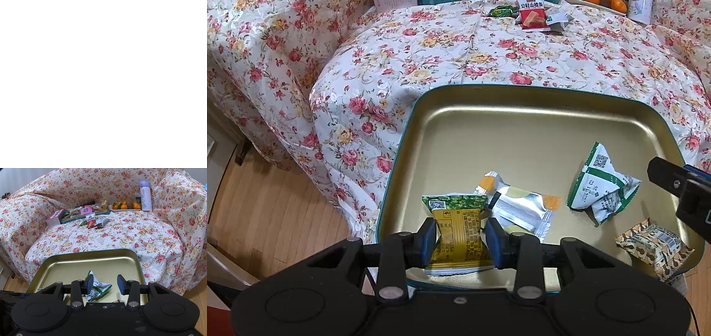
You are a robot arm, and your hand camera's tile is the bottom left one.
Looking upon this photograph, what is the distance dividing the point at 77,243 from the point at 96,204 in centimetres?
33.6

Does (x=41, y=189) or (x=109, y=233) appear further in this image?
(x=41, y=189)

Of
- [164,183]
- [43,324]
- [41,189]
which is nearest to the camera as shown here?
[43,324]

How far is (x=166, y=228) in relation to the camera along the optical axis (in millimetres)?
324

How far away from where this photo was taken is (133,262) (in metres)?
0.27

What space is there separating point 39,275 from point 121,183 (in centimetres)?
64.1

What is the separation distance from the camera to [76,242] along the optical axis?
14.05 inches

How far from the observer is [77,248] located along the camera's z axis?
1.071 feet

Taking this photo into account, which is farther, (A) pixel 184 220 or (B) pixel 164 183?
(B) pixel 164 183

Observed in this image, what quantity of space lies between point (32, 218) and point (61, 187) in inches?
10.99

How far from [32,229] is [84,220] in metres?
0.33

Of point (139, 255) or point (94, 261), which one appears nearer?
point (139, 255)

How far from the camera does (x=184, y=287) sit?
0.868 feet

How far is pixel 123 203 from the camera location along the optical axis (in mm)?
578

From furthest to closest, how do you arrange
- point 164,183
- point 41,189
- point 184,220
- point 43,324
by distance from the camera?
1. point 41,189
2. point 164,183
3. point 184,220
4. point 43,324

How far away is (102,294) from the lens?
20.0cm

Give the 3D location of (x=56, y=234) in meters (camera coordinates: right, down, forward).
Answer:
(-0.254, -0.098, 0.448)

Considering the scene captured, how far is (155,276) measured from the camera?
228 mm

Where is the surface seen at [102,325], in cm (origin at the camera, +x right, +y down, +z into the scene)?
(-0.2, 3.7, 4.0)

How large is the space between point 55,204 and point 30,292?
0.62 meters

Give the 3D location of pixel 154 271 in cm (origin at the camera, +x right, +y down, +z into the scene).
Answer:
(13.4, 5.0, 23.9)

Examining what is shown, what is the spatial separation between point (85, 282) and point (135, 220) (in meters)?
0.40

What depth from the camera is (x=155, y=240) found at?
296mm
